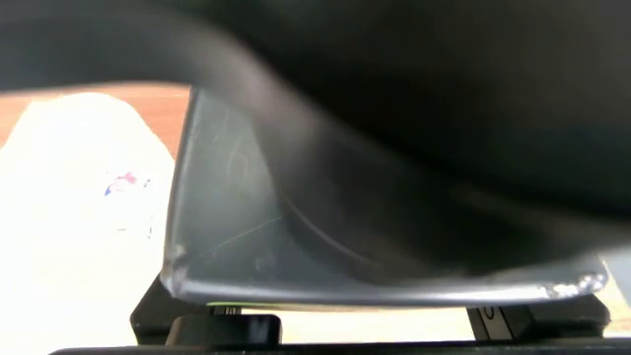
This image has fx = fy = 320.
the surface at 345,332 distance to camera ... 369 millimetres
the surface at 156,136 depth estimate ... 397 millimetres
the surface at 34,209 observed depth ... 418 millimetres
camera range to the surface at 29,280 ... 388 millimetres
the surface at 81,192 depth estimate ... 458 millimetres
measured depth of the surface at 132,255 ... 403 millimetres
